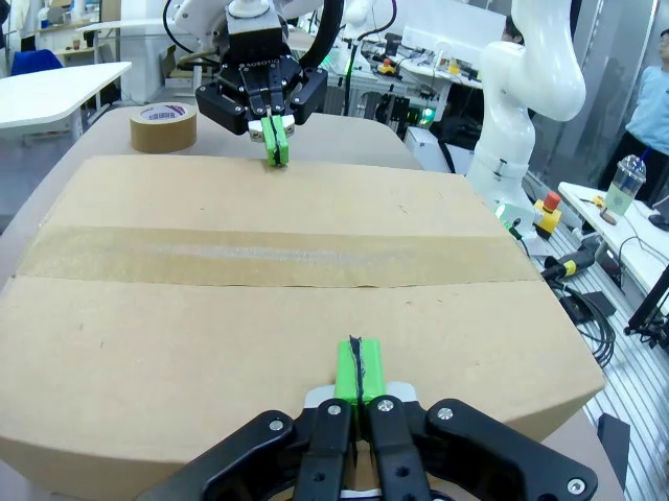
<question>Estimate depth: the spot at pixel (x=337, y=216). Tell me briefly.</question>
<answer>Measured from the camera, the spot at pixel (x=337, y=216) is 23.5cm away.</answer>
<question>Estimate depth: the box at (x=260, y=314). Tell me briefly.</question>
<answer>Measured from the camera, the box at (x=260, y=314) is 16.7cm away.</answer>
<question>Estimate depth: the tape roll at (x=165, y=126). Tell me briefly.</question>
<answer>Measured from the camera, the tape roll at (x=165, y=126) is 47.7cm away.</answer>
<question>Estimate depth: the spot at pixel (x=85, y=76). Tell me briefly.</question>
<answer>Measured from the camera, the spot at pixel (x=85, y=76) is 84.5cm away.</answer>
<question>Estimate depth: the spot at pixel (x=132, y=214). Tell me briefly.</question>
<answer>Measured from the camera, the spot at pixel (x=132, y=214) is 20.4cm away.</answer>
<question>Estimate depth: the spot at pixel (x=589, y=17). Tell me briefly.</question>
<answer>Measured from the camera, the spot at pixel (x=589, y=17) is 203.5cm away.</answer>
